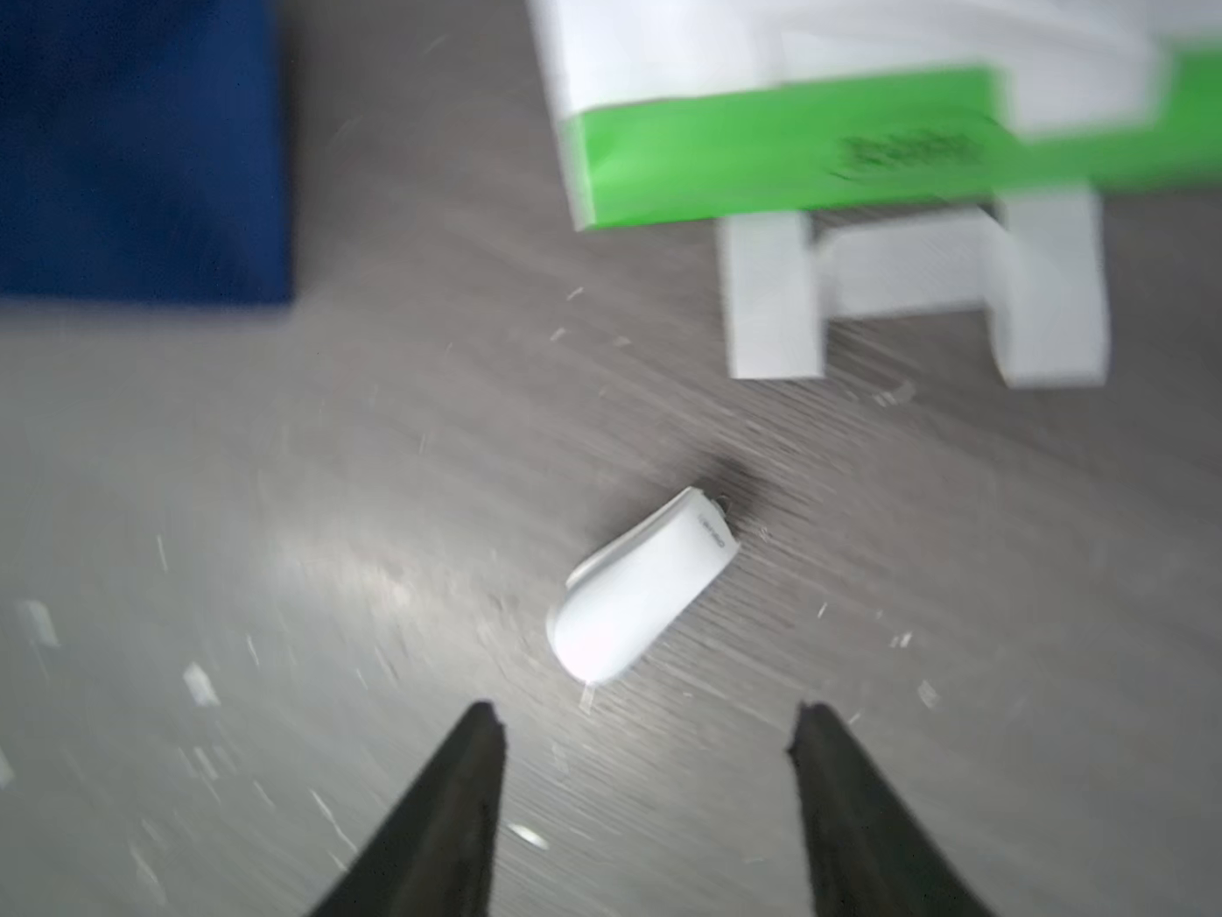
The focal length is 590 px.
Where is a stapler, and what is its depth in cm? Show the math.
Pixel: (642, 585)
Opposite edges: (558, 661), (717, 503)
Span in the image = √((717 - 558)² + (661 - 503)²) = 224 px
Physical span ≈ 6.1 cm
Distance from the camera = focal length · physical span / span in the image = 590 · 6.1 / 224 = 16.1 cm
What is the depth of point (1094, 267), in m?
0.171
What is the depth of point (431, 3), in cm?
19.6
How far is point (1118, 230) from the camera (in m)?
0.174
